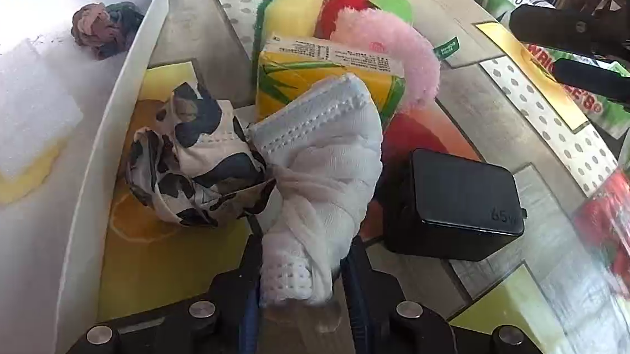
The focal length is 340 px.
- How must the hair scrunchie @ (104,26) translate in the camera frame (left/right, up/down, forward/back) to arrive where the white box @ (113,112) is?
(A) 0.043m to the right; 0.068m up; 0.044m back (B) 0.043m to the right; 0.068m down; 0.044m back (C) 0.043m to the left; 0.068m down; 0.044m back (D) 0.043m to the left; 0.068m up; 0.044m back
- B
- Based on the image, is the black-and-white patterned cloth @ (195,168) less than 0.12m across?
(A) No (B) Yes
- B
- In camera terms, the target is the black-and-white patterned cloth @ (195,168): what left/right, up/down and forward/back move should the white box @ (113,112) make to get there?
(A) 0.052m to the right; 0.026m up; 0.025m back (B) 0.052m to the left; 0.026m down; 0.025m back (C) 0.052m to the right; 0.026m down; 0.025m back (D) 0.052m to the left; 0.026m up; 0.025m back
- C
- In this wrist photo, which way must the black charger block @ (456,202) be shifted sideways to sit at the horizontal centre?
(A) left (B) right
- A
- From the black charger block @ (456,202), which vertical direction in the image leads to the hair scrunchie? Pick up or down.
(A) down (B) up
- B
